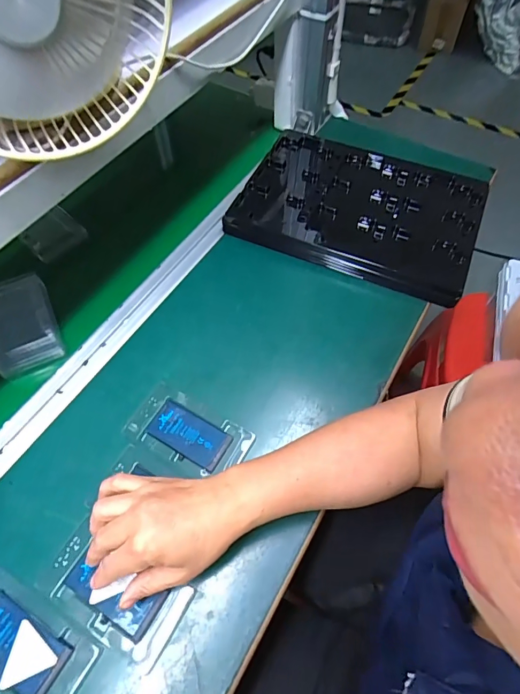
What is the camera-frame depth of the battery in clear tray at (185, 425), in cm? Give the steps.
Opposite edges: (124, 433), (254, 434)
True size across the line of sight ≈ 14.2 cm
Size in the image = √((254 - 124)² + (434 - 433)²) = 130 px
Focal length ≈ 420 px
Distance from the camera = focal length · true size / size in the image = 420 · 14.2 / 130 = 45.9 cm
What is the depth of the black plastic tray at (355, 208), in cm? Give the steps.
Opposite edges: (244, 185), (474, 246)
True size across the line of sight ≈ 35.2 cm
Size in the image = √((474 - 244)² + (246 - 185)²) = 238 px
Distance from the camera = focal length · true size / size in the image = 420 · 35.2 / 238 = 62.1 cm
